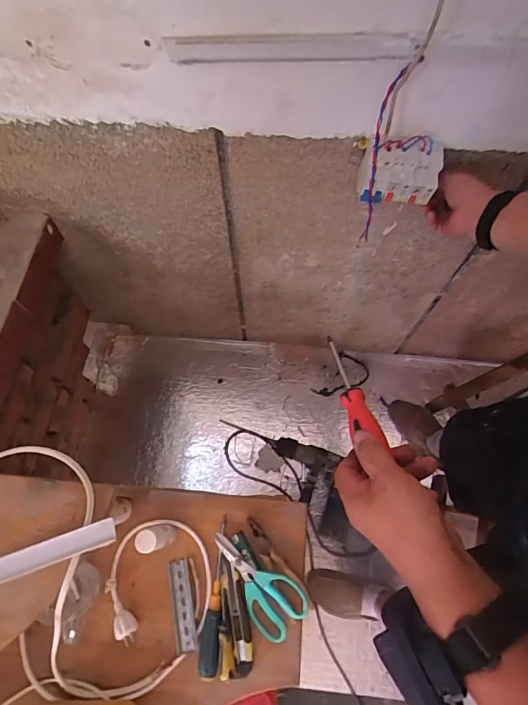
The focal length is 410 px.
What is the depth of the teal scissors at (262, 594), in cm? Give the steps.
Opposite edges: (216, 534), (302, 620)
Actual size across the line of sight ≈ 19.7 cm
Size in the image = √((302 − 216)² + (620 − 534)²) = 122 px
Depth = focal length × actual size ÷ size in the image = 410 × 19.7 ÷ 122 = 66.2 cm
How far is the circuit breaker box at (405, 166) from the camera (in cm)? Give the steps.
Opposite edges: (358, 169), (442, 169)
Actual size across the line of sight ≈ 12.4 cm
Size in the image = 442 − 358 = 84 px
Depth = focal length × actual size ÷ size in the image = 410 × 12.4 ÷ 84 = 60.5 cm
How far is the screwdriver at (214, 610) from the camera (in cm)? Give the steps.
Opposite edges: (219, 554), (212, 679)
Actual size across the line of sight ≈ 20.4 cm
Size in the image = √((219 − 212)² + (679 − 554)²) = 125 px
Depth = focal length × actual size ÷ size in the image = 410 × 20.4 ÷ 125 = 66.9 cm
